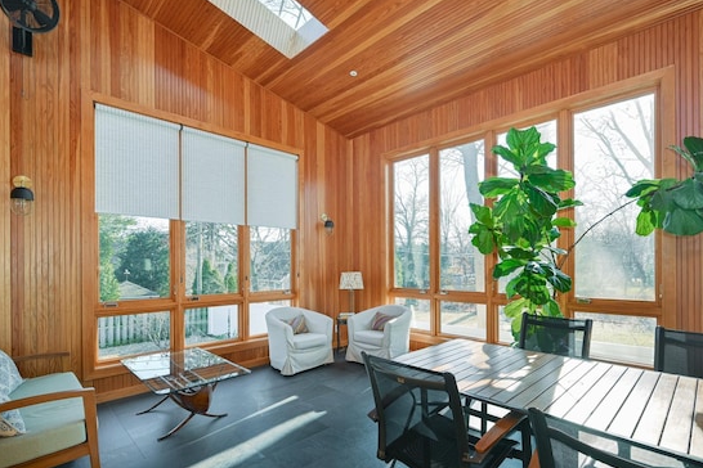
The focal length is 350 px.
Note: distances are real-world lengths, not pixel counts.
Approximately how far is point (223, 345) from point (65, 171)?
97.1 inches

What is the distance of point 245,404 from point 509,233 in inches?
116

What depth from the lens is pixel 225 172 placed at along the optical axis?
4.60 metres

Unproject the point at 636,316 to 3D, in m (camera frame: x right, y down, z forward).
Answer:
(2.76, 0.81, 3.25)

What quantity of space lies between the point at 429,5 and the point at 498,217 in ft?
6.71

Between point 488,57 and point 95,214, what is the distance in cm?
439

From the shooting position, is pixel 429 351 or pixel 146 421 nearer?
pixel 429 351

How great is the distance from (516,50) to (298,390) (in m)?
4.22

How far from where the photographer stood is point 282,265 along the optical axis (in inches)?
204

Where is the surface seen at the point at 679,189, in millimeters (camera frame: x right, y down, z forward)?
(2608, -350, 2708)

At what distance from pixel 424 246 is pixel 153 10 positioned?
167 inches

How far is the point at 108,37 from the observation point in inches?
150

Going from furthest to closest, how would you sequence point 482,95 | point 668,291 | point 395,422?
point 482,95, point 668,291, point 395,422

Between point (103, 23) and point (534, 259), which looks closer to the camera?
point (534, 259)

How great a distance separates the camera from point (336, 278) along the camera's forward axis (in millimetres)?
5718

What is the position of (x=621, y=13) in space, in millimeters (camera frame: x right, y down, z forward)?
(2367, -1927, 3075)

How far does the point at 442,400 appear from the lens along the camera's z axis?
1446 mm

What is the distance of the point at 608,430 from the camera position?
1.31 m

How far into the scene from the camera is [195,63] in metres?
4.42

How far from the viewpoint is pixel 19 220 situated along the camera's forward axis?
129 inches

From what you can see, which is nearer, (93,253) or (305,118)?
(93,253)

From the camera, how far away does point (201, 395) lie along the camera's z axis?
299cm

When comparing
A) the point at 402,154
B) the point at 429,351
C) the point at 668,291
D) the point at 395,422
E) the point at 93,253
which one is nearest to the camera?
the point at 395,422
